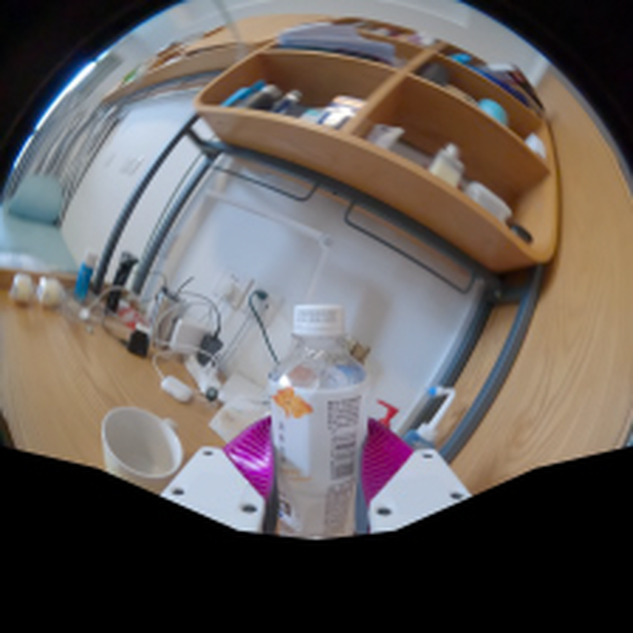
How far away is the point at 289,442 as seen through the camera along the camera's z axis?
10.2cm

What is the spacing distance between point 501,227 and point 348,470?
0.374 meters

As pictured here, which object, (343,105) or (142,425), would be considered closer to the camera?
(142,425)

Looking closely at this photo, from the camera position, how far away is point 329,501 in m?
0.100

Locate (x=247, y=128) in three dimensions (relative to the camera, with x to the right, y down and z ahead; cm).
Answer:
(-14.1, -37.1, 36.9)

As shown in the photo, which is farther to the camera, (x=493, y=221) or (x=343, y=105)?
(x=343, y=105)

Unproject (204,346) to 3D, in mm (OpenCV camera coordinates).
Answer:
(-241, 66, 484)

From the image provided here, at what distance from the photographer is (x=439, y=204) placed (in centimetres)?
33.1

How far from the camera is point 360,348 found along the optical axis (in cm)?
40.2

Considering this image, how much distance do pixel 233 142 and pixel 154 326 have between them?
465mm

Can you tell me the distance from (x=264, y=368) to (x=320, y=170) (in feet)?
1.499

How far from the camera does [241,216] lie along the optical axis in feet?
1.931

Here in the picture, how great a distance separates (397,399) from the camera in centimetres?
52.9

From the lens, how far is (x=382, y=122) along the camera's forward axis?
1.232ft

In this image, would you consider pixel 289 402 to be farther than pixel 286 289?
No

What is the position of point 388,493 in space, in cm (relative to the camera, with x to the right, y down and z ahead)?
(2.4, 6.2, 6.6)

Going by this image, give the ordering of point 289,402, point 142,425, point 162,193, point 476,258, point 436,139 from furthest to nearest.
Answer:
point 162,193 > point 436,139 > point 476,258 > point 142,425 > point 289,402

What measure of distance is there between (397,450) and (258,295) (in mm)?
503

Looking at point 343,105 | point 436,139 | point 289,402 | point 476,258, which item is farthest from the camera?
point 436,139

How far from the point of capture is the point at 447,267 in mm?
504

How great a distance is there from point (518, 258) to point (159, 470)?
23.11 inches

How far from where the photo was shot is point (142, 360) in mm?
393

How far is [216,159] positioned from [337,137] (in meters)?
0.479
